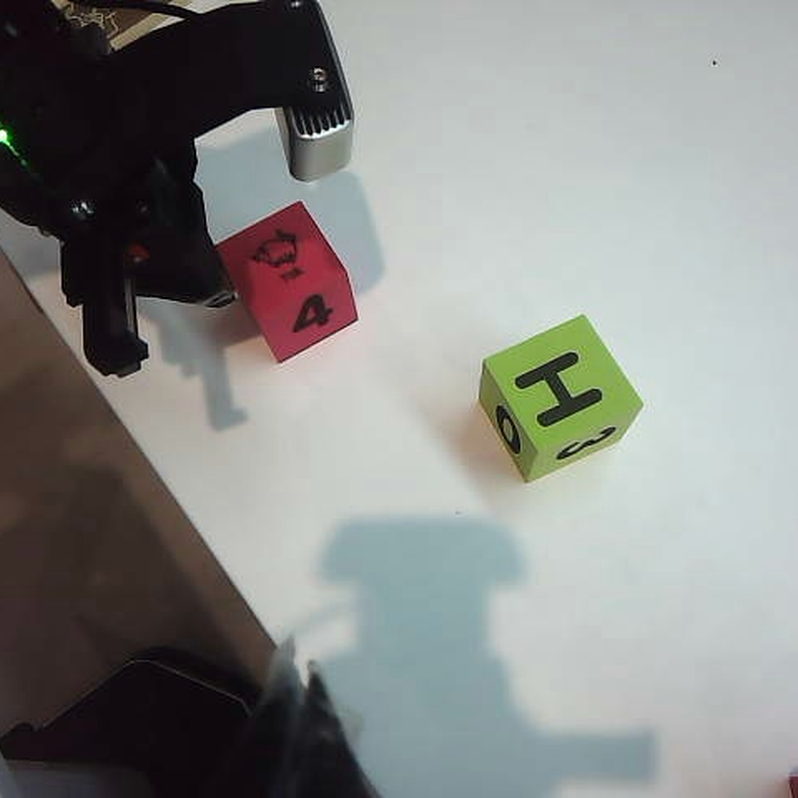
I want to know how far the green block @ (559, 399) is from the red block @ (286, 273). 14.2 cm
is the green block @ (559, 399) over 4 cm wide Yep
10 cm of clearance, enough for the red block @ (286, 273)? Yep
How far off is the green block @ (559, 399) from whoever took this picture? 33.0 cm
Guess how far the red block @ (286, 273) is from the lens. 36.6 cm
